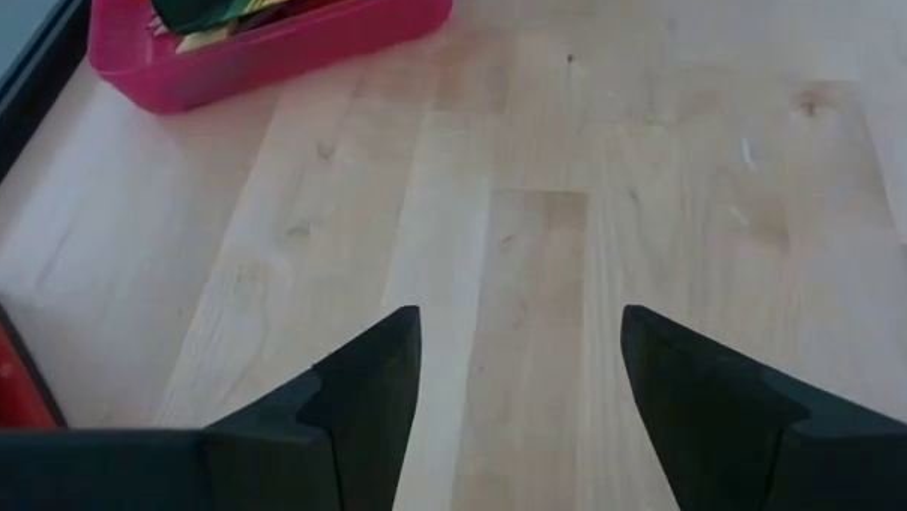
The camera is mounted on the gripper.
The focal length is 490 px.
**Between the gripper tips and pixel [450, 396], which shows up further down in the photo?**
Pixel [450, 396].

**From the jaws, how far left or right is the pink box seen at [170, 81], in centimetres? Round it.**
Left: 19cm.

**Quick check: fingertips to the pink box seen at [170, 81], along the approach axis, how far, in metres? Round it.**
Approximately 0.20m.

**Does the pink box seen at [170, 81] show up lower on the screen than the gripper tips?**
No.

